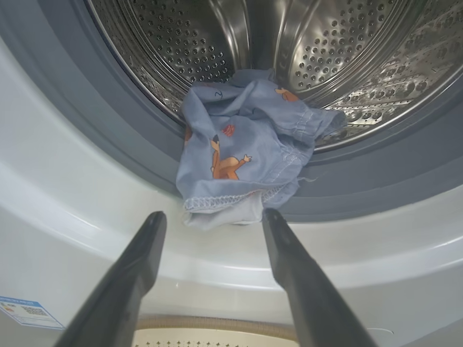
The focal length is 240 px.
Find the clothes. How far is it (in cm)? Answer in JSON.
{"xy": [241, 148], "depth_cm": 17.4}
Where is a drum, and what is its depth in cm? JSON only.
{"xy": [349, 50], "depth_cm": 40.6}
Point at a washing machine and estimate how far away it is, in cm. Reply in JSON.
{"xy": [27, 163], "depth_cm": 14.7}
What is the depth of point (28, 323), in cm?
30.3
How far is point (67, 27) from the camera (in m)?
0.121
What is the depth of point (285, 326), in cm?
26.6
